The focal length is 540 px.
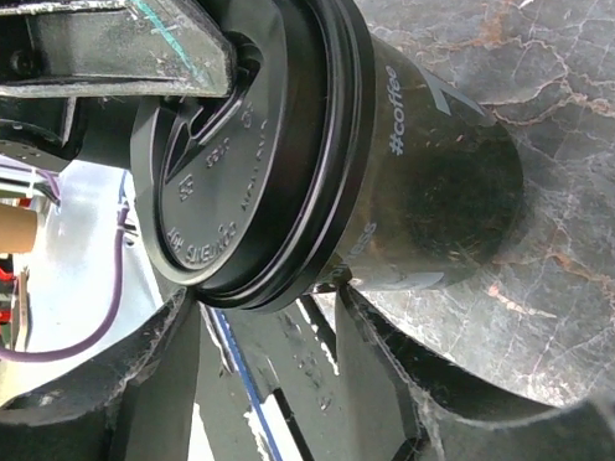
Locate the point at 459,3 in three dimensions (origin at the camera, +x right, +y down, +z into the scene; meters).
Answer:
(0.058, -0.088, 0.211)

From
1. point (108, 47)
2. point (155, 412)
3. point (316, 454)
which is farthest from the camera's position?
point (316, 454)

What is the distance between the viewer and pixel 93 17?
146 millimetres

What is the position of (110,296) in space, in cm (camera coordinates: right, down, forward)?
(-18.5, 6.2, 49.2)

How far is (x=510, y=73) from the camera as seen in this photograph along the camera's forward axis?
0.189m

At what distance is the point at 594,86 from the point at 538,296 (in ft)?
0.215

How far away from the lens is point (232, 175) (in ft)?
0.407

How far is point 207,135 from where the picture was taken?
0.140 metres

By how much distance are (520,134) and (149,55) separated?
12.1 centimetres

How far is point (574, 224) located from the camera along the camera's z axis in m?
0.164

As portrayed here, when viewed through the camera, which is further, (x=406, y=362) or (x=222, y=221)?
(x=222, y=221)

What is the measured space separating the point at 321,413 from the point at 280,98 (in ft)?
0.562

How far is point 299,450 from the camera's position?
0.819 feet

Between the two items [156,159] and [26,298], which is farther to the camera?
[26,298]

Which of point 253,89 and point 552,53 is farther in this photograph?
point 552,53

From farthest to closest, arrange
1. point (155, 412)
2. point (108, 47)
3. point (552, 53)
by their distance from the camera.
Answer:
point (552, 53) > point (108, 47) > point (155, 412)

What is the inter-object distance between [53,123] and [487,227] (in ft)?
0.991

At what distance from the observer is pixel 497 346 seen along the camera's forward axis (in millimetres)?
178

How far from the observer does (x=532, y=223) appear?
0.175m

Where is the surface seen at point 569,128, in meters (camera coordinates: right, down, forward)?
(0.080, -0.031, 0.169)

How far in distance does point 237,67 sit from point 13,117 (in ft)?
0.880

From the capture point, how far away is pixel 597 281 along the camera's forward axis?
15.6 centimetres

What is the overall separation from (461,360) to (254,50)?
12.6 cm
